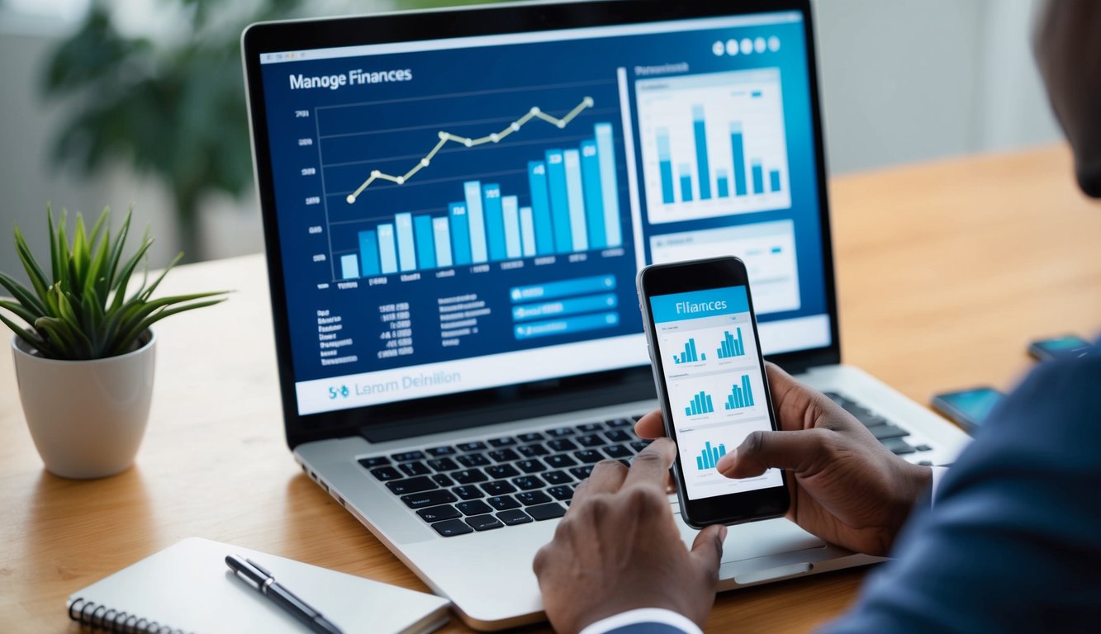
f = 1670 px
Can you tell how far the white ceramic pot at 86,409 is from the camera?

About 0.899 metres from the camera.

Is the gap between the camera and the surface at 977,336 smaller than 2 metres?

Yes

